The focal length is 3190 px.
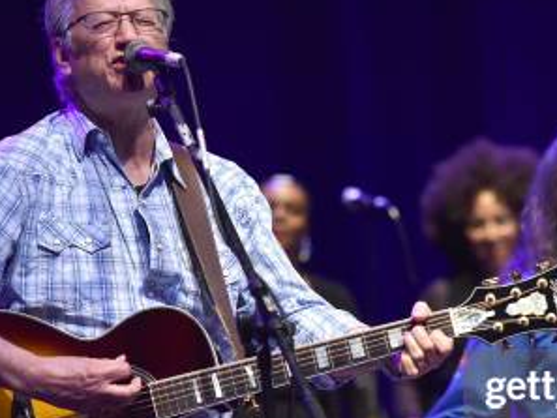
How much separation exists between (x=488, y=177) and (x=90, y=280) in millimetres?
7179

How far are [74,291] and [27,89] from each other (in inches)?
164

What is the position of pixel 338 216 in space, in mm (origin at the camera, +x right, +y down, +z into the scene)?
(316, 39, 16829)

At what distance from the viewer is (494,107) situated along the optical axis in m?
17.1

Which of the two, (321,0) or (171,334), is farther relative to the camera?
(321,0)

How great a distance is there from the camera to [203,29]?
624 inches

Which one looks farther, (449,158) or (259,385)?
(449,158)

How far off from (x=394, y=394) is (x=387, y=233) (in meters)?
1.40

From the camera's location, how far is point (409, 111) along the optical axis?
17.0 m

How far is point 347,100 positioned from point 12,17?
492cm

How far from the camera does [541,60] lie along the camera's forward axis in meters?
17.2

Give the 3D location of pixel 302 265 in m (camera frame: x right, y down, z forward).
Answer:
(0.12, 0.27, 15.50)

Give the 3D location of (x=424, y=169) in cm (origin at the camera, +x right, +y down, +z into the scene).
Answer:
(78, -21, 1696)

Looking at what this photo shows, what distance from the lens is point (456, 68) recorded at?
56.5 feet

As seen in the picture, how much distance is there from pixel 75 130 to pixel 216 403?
2.73 ft

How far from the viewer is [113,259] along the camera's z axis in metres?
7.80

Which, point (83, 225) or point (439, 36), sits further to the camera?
point (439, 36)

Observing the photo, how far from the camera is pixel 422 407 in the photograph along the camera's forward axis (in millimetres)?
13895

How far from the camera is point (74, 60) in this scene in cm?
818

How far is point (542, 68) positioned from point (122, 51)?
9.41 meters

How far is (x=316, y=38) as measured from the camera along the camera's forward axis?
54.6 feet
